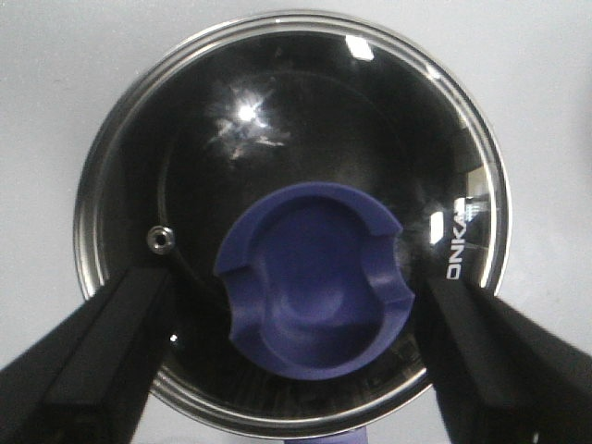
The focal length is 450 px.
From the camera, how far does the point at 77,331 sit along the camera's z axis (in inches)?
3.33

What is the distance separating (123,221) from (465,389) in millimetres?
161

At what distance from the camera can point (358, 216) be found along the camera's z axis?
0.129 meters

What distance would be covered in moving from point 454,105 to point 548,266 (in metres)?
0.170

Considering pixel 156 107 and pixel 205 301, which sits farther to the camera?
pixel 205 301

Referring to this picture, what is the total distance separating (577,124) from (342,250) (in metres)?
0.216

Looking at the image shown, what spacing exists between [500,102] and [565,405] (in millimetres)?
230

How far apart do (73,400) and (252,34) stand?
13.3cm

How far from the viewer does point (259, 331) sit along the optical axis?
132 mm

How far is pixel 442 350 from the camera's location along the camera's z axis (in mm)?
94

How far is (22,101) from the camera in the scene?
0.799 ft

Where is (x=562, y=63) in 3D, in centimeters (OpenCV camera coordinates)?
(15.4, -8.0, 26.6)

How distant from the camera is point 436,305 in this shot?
10.0cm

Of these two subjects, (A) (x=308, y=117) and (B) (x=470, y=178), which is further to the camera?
(A) (x=308, y=117)

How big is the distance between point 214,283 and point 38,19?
0.167 metres

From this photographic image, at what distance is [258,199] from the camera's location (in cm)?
25.6

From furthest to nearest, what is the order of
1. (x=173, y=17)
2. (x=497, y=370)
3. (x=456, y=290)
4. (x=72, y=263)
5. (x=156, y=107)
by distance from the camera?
1. (x=72, y=263)
2. (x=173, y=17)
3. (x=156, y=107)
4. (x=456, y=290)
5. (x=497, y=370)

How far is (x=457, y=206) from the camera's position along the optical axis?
0.208 m

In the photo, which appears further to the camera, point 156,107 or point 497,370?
point 156,107

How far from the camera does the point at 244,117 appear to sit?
0.810 feet

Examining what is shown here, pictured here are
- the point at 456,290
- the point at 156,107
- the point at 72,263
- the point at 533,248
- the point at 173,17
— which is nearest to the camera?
the point at 456,290

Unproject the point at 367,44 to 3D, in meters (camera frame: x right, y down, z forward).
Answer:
(0.026, -0.058, 0.170)

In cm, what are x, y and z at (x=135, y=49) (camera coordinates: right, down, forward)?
(-8.5, -8.1, 24.2)
